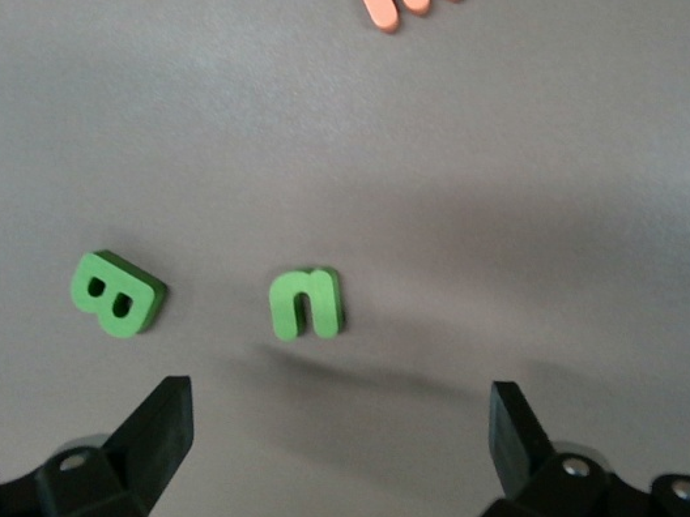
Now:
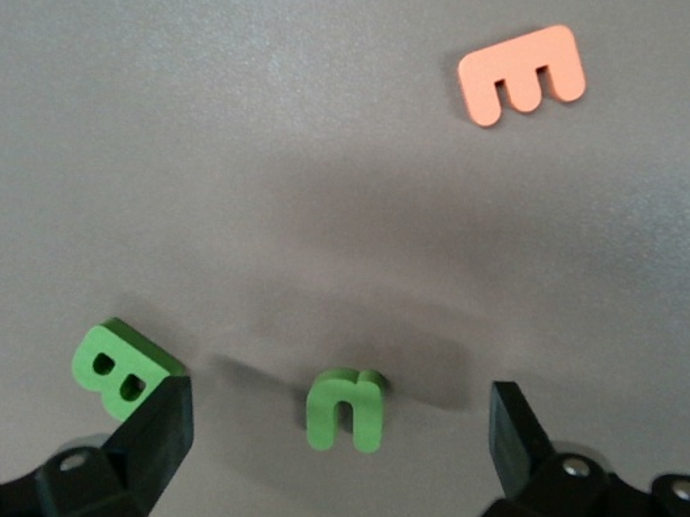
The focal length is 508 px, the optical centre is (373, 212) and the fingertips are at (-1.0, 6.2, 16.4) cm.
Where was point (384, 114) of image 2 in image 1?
[305, 34]
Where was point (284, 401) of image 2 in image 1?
[253, 304]
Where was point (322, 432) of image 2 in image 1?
[286, 324]
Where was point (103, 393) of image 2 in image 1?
[99, 313]
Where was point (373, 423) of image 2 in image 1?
[328, 307]
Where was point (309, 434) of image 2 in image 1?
[275, 327]
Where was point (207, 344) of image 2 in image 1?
[183, 260]
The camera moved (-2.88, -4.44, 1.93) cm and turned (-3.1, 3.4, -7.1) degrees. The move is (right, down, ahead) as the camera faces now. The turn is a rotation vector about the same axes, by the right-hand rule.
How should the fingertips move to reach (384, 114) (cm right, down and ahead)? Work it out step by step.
In image 1: (305, 34)
Lens distortion: small
Corrected for the turn = (305, 34) rotated by (3.1, -3.4, 7.1) degrees = (297, -8)
Disparity in y = -8 − 114 = -122 px
Pixels from centre = -8 − 212 = -220 px
Depth = (focal length × move down − pixels from centre × move ahead) ÷ disparity = (508 × (-4.44) − (-220) × 1.93) ÷ (-122) = (-2255.52 − (-424.6)) ÷ (-122) = -1830.92 ÷ (-122) = 15.0 cm
Right of the camera = (x − centre x) × depth ÷ focal length = (384 − 373) × 15.0 ÷ 508 = 0.3 cm
Down from the camera = (y − centre y) × depth ÷ focal length = (114 − 212) × 15.0 ÷ 508 = -2.9 cm
Offset = (right, down, depth) − fingertips = (0.3, -2.9, 15.0) − (-1.0, 6.2, 16.4) = (1.3, -9.1, -1.4) cm
Would the fingertips close on that exact spot? no
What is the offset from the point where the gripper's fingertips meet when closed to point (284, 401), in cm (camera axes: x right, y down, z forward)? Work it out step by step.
In image 1: (253, 304)
Lens distortion: small
Corrected for the turn = (253, 304) rotated by (3.1, -3.4, 7.1) degrees = (213, 260)
Disparity in y = 260 − 401 = -141 px
Pixels from centre = 260 − 212 = 48 px
Depth = (focal length × move down − pixels from centre × move ahead) ÷ disparity = (508 × (-4.44) − 48 × 1.93) ÷ (-141) = (-2255.52 − 92.64) ÷ (-141) = -2348.16 ÷ (-141) = 16.7 cm
Right of the camera = (x − centre x) × depth ÷ focal length = (284 − 373) × 16.7 ÷ 508 = -2.9 cm
Down from the camera = (y − centre y) × depth ÷ focal length = (401 − 212) × 16.7 ÷ 508 = 6.2 cm
Offset = (right, down, depth) − fingertips = (-2.9, 6.2, 16.7) − (-1.0, 6.2, 16.4) = (-1.9, 0.0, 0.3) cm
Would the fingertips close on that exact spot? yes
